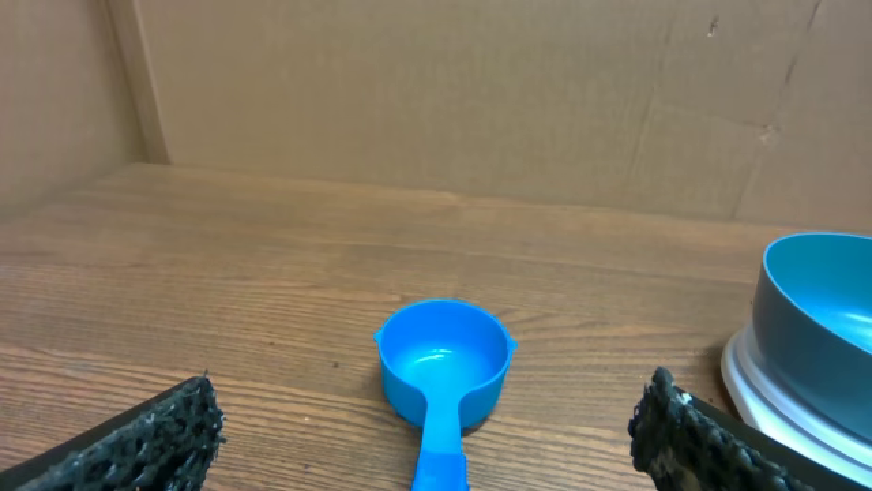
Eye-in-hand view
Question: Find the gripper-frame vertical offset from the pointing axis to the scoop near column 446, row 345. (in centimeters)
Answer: 14.3 centimeters down

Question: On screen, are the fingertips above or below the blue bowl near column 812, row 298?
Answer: below

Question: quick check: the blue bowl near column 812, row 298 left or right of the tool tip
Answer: right

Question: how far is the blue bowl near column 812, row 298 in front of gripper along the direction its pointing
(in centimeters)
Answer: about 21.1 centimeters

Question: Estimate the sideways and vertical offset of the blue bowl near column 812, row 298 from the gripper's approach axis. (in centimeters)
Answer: 28.4 centimeters to the right; 10.9 centimeters down

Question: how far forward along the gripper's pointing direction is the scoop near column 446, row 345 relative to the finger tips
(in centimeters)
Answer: about 19.8 centimeters

